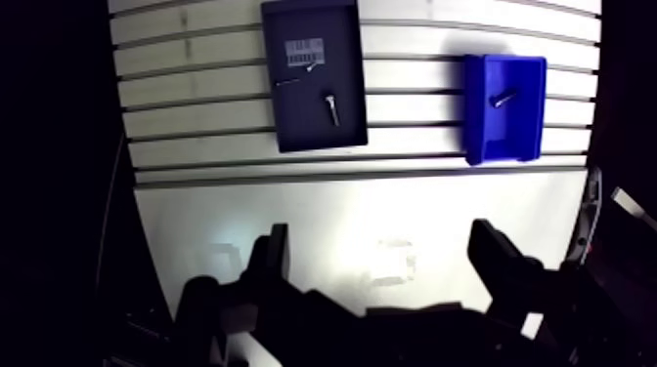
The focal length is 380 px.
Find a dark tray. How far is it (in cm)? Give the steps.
Pixel: (294, 122)
Endpoints: (269, 77), (362, 69)
Size in pixels = sqrt((362 - 269)^2 + (77 - 69)^2) = 93 px
Physical size: about 12.9 cm
Depth = focal length * physical size / size in pixels = 380 * 12.9 / 93 = 52.7 cm
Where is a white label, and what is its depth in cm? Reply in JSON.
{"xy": [304, 51], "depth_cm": 48.7}
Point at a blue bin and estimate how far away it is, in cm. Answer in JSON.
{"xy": [476, 122], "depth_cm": 48.7}
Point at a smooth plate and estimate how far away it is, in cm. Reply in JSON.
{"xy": [391, 215], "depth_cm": 58.3}
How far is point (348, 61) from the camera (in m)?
0.494
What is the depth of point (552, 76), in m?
0.501
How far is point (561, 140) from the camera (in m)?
0.544
